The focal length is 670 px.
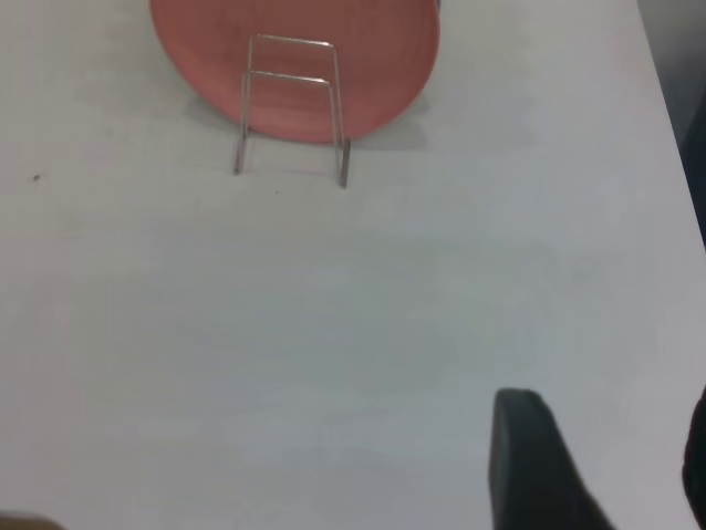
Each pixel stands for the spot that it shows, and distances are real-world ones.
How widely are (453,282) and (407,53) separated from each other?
172mm

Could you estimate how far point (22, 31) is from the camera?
1.971 feet

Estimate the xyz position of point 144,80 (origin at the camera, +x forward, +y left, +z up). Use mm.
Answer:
(582, 179, 159)

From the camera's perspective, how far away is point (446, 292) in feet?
1.625

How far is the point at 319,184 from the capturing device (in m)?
0.539

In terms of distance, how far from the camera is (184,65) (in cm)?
51.4

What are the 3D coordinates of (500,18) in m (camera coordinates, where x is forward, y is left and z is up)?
(0.663, -0.143, 0.240)

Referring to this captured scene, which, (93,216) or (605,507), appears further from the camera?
(93,216)

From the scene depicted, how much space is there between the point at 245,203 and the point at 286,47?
124 millimetres

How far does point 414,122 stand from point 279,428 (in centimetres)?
29.1

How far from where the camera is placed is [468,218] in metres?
0.533

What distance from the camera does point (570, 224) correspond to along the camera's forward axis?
538 millimetres

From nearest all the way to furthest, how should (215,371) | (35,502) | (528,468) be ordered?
(528,468), (35,502), (215,371)

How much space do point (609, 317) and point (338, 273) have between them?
200 millimetres

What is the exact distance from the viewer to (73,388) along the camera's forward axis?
435 millimetres

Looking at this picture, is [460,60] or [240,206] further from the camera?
[460,60]

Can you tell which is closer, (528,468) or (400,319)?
(528,468)

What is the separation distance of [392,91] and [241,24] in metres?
0.123

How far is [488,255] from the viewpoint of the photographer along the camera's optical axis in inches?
20.32

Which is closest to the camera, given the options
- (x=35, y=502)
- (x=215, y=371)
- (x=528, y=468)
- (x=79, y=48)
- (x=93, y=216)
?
(x=528, y=468)

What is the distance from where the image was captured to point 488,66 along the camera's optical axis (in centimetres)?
62.5

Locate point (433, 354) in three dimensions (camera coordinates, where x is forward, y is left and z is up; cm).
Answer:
(46.9, -5.6, -6.3)

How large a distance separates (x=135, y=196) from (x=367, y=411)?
9.56 inches
